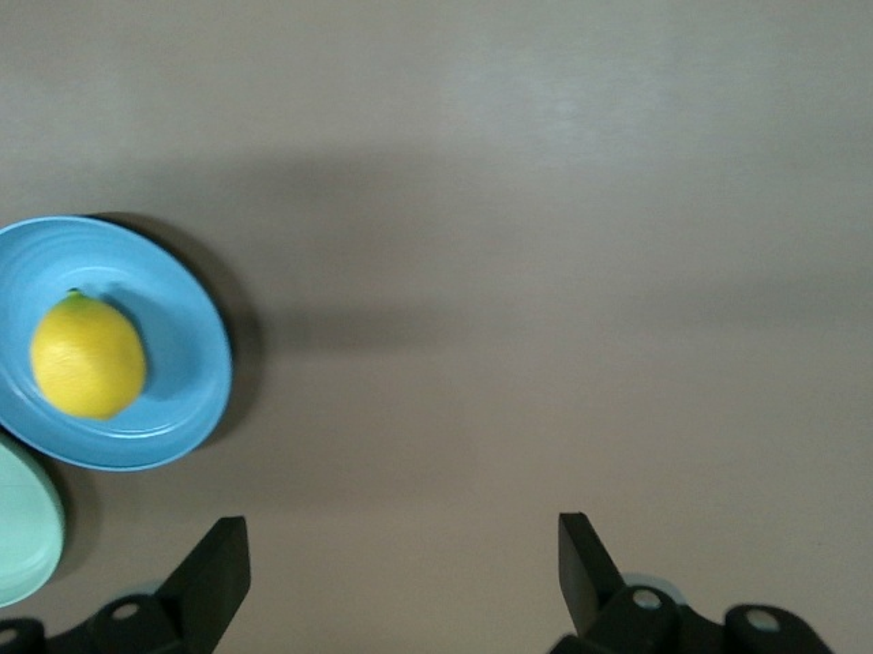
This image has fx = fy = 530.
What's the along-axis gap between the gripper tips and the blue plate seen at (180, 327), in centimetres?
22.8 cm
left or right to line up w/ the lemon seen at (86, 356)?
left
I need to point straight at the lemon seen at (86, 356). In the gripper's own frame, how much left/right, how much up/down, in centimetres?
left by 21.7 cm and up by 2.2 cm
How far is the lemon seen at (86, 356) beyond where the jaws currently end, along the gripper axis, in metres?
0.181 m
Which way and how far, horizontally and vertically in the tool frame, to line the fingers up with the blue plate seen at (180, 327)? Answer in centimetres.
left by 17.7 cm and up by 3.5 cm
